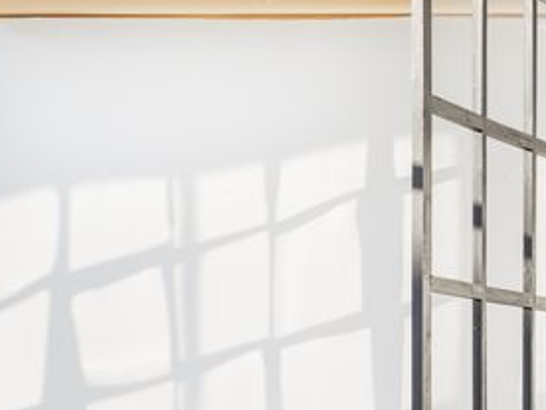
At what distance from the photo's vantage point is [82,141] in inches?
249

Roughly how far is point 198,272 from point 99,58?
2.62ft

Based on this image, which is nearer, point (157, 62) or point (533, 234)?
point (533, 234)

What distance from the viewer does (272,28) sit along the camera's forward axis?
20.9 feet

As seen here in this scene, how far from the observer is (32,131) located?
6.32 m

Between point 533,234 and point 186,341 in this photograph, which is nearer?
point 533,234

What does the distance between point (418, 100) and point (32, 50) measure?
8.30ft

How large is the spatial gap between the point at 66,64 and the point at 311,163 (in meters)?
0.90

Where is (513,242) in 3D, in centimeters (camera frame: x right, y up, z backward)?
(81, -13, -638)

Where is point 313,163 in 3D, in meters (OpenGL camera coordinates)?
(0.14, 0.14, -6.34)

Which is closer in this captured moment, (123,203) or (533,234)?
(533,234)

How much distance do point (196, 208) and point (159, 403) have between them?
2.19ft

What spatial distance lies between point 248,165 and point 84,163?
56 centimetres

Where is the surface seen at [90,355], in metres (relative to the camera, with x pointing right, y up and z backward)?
(-0.62, -0.51, -6.28)

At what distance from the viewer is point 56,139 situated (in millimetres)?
6322

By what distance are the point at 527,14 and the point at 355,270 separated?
5.82 feet

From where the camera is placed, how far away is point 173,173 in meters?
6.32

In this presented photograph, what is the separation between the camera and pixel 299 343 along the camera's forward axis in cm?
630

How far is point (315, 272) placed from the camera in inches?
248

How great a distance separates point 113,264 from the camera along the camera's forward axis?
6289 mm

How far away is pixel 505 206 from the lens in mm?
6357
